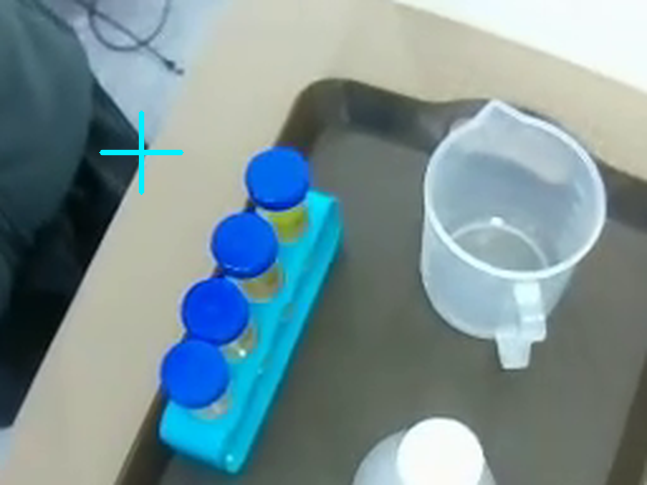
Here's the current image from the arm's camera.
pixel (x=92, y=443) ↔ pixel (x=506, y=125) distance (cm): 32
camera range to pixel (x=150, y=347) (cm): 58
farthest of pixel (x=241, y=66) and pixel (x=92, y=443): pixel (x=241, y=66)
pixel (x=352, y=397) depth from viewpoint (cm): 55
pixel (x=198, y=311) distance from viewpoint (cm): 46
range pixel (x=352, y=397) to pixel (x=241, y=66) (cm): 26
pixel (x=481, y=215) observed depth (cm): 59
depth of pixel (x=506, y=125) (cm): 50
